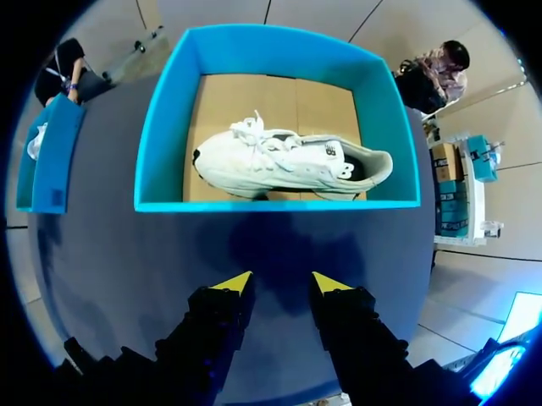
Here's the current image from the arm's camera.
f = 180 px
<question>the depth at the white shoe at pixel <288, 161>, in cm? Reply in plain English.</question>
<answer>In this image, the depth of the white shoe at pixel <288, 161> is roughly 20.5 cm.</answer>
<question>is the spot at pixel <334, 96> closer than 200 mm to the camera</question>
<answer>no</answer>
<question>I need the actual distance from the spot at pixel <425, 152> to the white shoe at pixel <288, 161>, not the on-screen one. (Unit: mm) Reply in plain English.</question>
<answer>The direct distance between the spot at pixel <425, 152> and the white shoe at pixel <288, 161> works out to 514 mm.</answer>
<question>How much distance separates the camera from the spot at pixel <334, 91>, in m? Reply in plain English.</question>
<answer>The spot at pixel <334, 91> has a depth from the camera of 0.339 m.</answer>
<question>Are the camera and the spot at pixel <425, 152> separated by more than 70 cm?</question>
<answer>no</answer>
